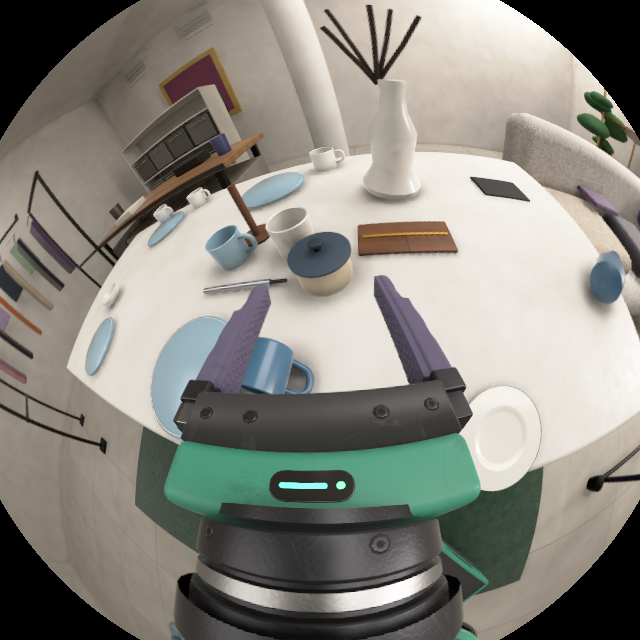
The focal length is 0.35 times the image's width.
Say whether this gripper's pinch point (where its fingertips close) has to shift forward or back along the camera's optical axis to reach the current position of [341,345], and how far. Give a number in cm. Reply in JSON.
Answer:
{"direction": "forward", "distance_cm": 15.8}

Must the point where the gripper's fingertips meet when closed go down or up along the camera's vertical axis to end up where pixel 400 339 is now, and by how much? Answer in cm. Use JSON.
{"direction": "down", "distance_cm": 3.3}

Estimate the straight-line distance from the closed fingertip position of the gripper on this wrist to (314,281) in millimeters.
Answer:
185

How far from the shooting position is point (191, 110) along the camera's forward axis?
5.301 ft

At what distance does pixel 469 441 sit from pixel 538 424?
0.119m

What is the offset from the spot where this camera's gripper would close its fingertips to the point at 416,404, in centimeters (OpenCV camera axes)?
(2.6, 4.7, -11.1)

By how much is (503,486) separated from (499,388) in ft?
0.447

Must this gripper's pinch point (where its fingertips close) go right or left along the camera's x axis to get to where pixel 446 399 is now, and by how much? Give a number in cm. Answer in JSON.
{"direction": "right", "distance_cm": 3.6}

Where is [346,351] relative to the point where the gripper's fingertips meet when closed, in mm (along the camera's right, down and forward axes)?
(38, 69, 151)

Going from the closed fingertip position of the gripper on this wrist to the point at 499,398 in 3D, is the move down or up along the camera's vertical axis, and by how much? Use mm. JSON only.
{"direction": "down", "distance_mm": 128}

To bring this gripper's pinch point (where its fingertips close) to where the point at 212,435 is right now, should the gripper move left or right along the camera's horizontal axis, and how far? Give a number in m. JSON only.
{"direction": "left", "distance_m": 0.031}

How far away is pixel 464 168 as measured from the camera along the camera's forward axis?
52.8 cm

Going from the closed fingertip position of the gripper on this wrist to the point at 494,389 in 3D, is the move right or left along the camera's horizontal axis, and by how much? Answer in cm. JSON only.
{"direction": "right", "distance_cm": 23.3}

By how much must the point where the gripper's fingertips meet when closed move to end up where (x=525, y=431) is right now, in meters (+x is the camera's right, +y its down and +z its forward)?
(0.274, 0.172, 0.010)

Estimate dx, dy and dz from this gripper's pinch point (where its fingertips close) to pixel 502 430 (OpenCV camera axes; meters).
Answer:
(0.237, 0.167, 0.026)

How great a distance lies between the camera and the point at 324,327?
1.141 feet

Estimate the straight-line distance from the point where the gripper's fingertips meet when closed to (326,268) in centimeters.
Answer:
17.0

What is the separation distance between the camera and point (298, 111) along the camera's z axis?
7.532 ft

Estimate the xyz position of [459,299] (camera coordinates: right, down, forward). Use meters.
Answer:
(0.227, -0.033, 0.310)
